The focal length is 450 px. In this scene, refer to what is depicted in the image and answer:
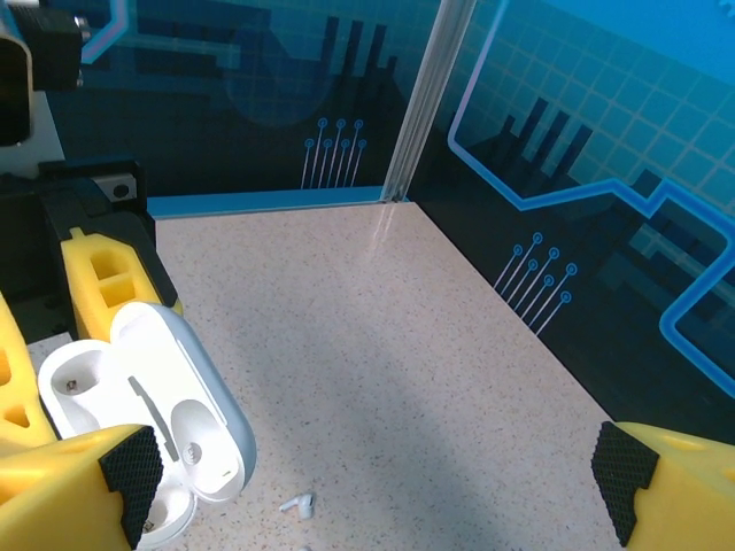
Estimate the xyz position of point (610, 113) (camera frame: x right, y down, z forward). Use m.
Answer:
(0.311, -0.216, 0.575)

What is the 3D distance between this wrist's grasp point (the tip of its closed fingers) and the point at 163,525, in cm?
6.5

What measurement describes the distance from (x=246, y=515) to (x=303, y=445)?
8.9 cm

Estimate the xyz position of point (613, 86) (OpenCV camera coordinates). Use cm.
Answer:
(31.1, -24.6, 56.6)

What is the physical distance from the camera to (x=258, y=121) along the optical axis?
73.6 centimetres

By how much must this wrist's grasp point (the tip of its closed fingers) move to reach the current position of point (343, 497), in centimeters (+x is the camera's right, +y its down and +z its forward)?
(-2.7, 18.4, 35.6)

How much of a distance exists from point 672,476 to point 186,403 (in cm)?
10.8

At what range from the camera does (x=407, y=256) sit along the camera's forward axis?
78.4cm

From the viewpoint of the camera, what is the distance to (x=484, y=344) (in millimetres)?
669

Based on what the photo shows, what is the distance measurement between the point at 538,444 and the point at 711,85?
1.484 ft

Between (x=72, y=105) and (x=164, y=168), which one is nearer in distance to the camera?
(x=72, y=105)

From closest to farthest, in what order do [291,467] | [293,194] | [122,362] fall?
1. [122,362]
2. [291,467]
3. [293,194]

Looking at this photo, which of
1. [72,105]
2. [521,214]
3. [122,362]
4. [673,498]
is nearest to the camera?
[673,498]

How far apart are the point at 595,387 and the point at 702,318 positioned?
0.177 metres

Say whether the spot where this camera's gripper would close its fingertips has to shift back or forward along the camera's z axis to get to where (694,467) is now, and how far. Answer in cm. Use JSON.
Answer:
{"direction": "back", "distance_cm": 2.5}

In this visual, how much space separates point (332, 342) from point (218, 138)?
38.9 cm

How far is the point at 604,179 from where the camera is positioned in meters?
0.592

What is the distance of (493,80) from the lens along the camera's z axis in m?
0.726

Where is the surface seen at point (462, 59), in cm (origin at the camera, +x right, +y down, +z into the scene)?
(16.1, -38.3, 77.4)

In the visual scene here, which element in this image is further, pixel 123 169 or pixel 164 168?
pixel 164 168

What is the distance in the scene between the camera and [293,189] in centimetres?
86.1

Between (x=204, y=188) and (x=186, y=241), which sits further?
(x=204, y=188)

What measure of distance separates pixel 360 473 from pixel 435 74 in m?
0.676

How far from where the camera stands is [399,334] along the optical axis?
640 mm

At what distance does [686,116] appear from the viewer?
1.653 ft

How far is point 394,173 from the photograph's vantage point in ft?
3.065

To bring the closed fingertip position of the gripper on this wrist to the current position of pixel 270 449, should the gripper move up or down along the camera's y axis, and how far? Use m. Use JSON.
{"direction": "down", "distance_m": 0.142}
